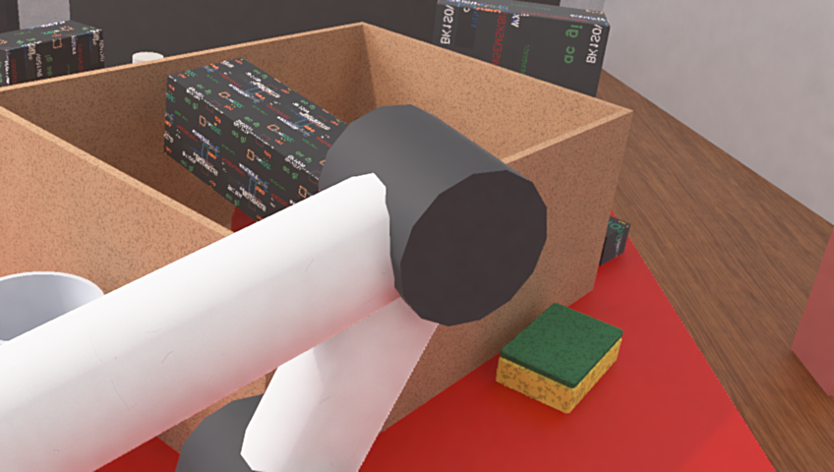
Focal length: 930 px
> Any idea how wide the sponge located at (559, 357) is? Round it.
The real-world width of the sponge located at (559, 357) is close to 3 in.
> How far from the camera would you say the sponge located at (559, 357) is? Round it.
By my estimate, the sponge located at (559, 357) is 27 in from the camera.
